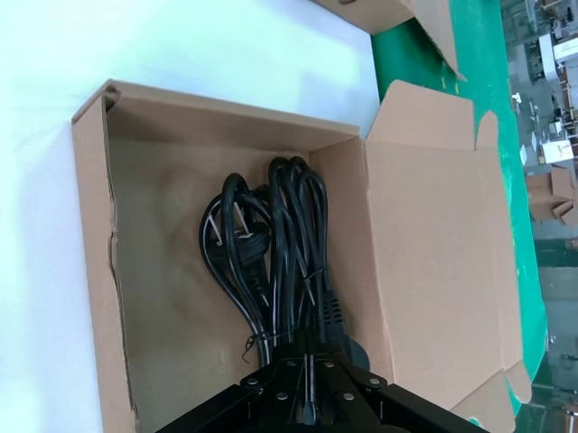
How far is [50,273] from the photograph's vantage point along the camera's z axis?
15.9cm

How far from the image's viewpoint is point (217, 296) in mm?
214

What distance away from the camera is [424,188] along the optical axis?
0.964 ft

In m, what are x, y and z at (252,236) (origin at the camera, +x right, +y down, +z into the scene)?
(-0.022, 0.011, 0.205)

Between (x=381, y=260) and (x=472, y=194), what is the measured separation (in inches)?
6.64

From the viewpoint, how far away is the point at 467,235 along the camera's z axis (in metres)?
0.344

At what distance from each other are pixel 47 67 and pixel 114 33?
4.3cm

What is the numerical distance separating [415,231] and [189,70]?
20.4cm

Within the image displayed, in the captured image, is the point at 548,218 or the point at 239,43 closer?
the point at 239,43

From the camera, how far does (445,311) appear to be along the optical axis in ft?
1.000

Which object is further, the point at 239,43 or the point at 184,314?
the point at 239,43

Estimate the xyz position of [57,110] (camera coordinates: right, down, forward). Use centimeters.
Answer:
(-11.2, -5.2, 16.8)

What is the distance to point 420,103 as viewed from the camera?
0.280m

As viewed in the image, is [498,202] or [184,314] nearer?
[184,314]

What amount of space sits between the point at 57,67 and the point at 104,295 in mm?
113

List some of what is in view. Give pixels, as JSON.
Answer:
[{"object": "cable box", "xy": [397, 234]}]

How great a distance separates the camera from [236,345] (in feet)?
0.719

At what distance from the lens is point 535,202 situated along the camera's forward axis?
10.841 feet
